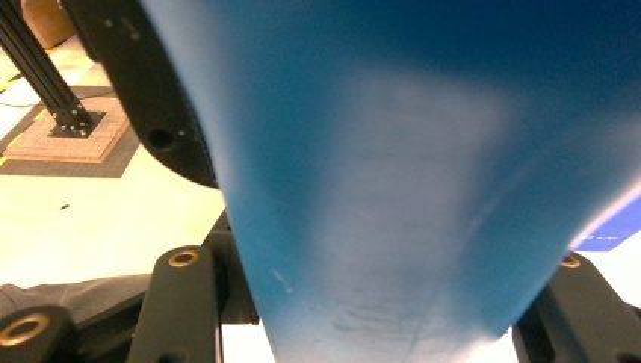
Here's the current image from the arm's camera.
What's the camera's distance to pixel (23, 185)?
about 1268 millimetres

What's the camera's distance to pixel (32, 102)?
about 1645 millimetres

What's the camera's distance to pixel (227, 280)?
about 84 millimetres

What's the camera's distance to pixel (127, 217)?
about 1161 millimetres

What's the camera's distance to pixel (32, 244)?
about 1086 millimetres

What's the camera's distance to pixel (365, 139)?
about 39 millimetres

